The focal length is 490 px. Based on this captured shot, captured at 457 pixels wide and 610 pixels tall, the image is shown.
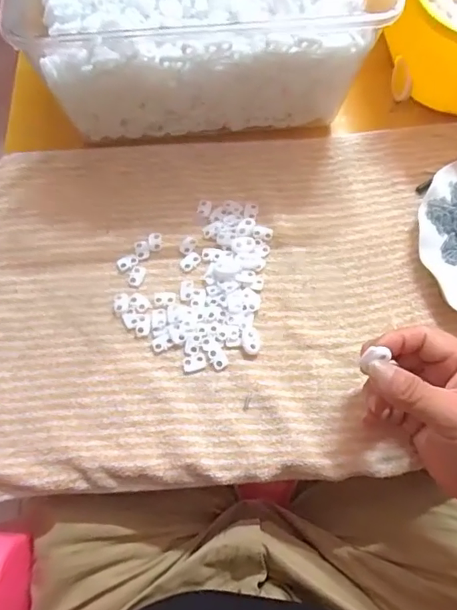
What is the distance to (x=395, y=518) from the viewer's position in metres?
0.464

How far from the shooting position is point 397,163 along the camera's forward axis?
48.4 centimetres

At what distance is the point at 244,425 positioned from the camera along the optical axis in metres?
0.389

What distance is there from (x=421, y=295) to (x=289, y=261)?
0.388 feet

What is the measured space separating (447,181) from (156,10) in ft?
0.988

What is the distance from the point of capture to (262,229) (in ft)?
1.489

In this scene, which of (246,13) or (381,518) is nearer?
(246,13)

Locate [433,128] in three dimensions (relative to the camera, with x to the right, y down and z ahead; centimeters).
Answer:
(21.4, -18.4, 51.1)

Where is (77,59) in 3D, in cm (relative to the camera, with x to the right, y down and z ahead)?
(-12.1, -19.8, 39.4)

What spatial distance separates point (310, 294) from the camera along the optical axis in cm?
43.3

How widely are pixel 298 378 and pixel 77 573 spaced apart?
237 millimetres

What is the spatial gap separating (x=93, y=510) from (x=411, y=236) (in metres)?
0.382

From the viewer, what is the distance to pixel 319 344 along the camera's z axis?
41.5cm

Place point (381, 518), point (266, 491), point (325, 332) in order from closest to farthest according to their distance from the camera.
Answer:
point (325, 332), point (381, 518), point (266, 491)

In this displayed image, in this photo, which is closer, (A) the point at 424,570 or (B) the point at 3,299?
(A) the point at 424,570

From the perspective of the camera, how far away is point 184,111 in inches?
17.69

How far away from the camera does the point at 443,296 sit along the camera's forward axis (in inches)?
16.24

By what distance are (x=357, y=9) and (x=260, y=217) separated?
0.615 feet

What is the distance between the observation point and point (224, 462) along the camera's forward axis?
380 millimetres

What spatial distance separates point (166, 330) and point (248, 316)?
0.071 meters

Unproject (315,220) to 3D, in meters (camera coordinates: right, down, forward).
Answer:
(0.082, -0.079, 0.459)

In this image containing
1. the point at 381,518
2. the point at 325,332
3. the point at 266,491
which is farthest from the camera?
the point at 266,491

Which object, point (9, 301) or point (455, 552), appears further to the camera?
point (9, 301)
